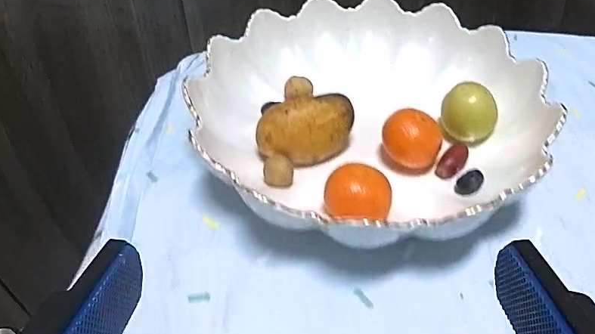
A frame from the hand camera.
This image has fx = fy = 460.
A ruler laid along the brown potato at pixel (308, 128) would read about 73mm.
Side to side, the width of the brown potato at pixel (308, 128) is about 50mm.
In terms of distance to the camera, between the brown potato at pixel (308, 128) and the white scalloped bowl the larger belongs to the white scalloped bowl.
